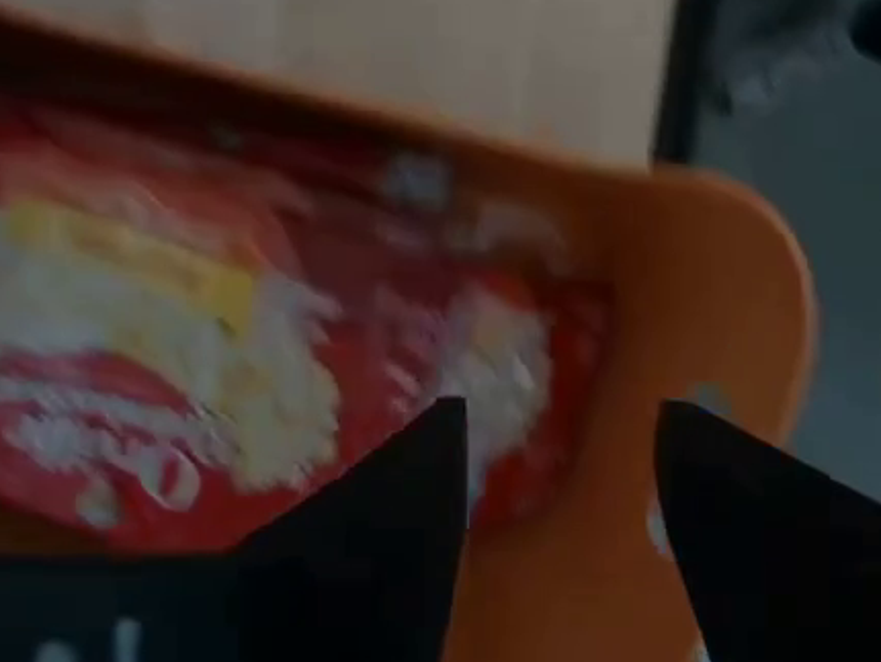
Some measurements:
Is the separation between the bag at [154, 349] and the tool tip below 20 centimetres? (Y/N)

Y.

